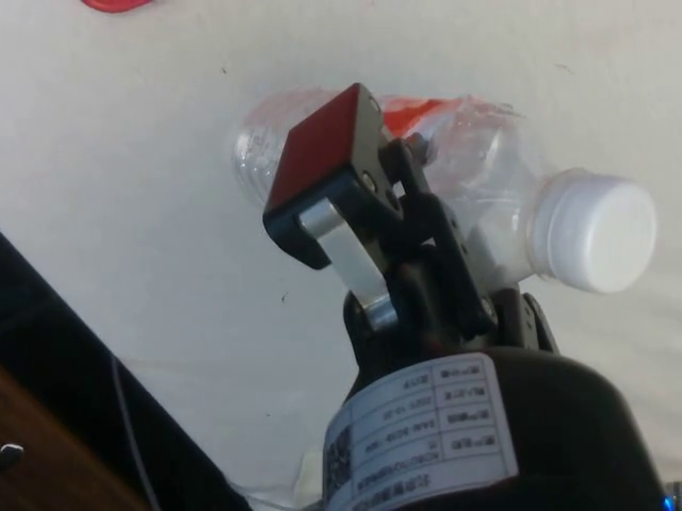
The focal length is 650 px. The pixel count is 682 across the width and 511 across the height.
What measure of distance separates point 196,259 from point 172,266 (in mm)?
28

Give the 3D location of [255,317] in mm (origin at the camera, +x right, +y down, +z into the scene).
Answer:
(-93, 54, 688)

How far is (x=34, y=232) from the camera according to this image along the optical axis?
2.051 feet

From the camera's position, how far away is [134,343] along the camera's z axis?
2.389 ft

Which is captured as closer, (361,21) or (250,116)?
(361,21)

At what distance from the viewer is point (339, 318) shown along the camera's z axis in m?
0.680

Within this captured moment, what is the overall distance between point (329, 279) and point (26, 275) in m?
0.324

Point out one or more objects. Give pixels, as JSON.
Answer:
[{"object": "white cap", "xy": [597, 233]}, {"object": "red label", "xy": [422, 112]}, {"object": "bottle", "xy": [480, 201]}]

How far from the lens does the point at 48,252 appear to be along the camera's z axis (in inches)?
25.30

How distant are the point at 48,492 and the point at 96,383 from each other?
31.7 centimetres

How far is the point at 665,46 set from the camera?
46.7cm

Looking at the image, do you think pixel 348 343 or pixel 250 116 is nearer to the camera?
pixel 250 116

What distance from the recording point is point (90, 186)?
1.920 feet

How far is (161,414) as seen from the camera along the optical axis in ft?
2.689

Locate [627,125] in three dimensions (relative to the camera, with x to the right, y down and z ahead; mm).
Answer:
(222, -111, 511)

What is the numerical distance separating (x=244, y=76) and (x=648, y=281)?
41.5 cm

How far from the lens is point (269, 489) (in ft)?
3.041

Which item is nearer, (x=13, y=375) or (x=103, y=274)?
(x=103, y=274)
